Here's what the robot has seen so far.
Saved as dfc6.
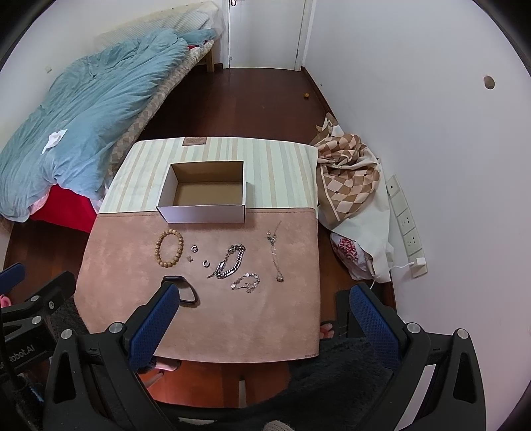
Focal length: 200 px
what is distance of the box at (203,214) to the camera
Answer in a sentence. From where the picture was taken, the box at (203,214) is about 40.1cm away.
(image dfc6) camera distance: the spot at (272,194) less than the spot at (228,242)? No
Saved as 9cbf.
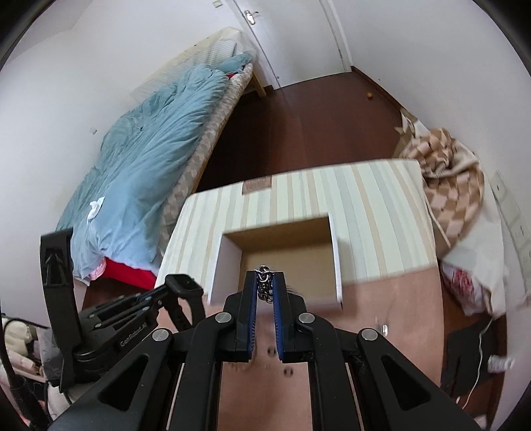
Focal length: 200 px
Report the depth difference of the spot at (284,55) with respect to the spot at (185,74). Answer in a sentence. Subtracting the depth of the spot at (185,74) from that of the spot at (284,55) gives 22.1cm.
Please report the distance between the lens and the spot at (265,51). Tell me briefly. The depth of the spot at (265,51) is 158.2cm.
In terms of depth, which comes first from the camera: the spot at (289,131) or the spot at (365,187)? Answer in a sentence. Checking the spot at (289,131) against the spot at (365,187), the one with less depth is the spot at (365,187).
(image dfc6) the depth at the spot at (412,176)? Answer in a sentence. The spot at (412,176) has a depth from the camera of 63.2cm.
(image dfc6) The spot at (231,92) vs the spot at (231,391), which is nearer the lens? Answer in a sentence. Looking at the spot at (231,92) and the spot at (231,391), the camera sits closer to the spot at (231,391).
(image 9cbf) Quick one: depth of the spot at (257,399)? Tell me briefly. The depth at the spot at (257,399) is 22.5cm.
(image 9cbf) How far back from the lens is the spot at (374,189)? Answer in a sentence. The distance between the lens and the spot at (374,189) is 34.0cm.
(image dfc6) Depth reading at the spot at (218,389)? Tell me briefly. The depth at the spot at (218,389) is 58.9cm.
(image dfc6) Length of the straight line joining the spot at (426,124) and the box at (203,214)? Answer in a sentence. In the real scene, the spot at (426,124) and the box at (203,214) are separated by 80.4cm, point to point.
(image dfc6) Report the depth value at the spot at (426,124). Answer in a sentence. The range from the camera to the spot at (426,124) is 50.4cm.
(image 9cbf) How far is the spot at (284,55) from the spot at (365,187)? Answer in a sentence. The distance of the spot at (284,55) from the spot at (365,187) is about 214.1cm.
